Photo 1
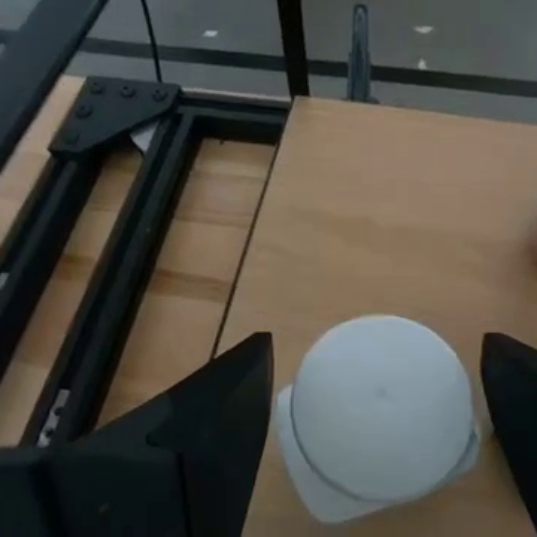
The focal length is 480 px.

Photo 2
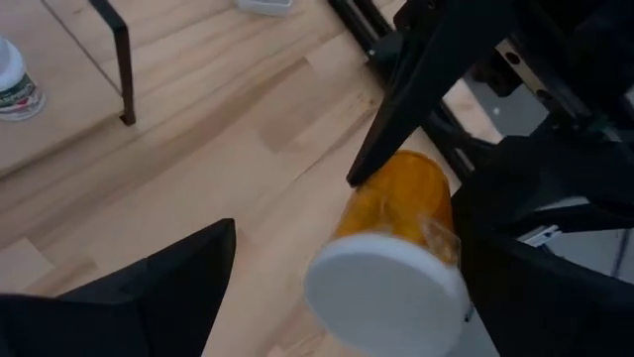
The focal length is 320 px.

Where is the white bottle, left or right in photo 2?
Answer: Left
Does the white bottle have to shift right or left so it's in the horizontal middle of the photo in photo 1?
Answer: Left
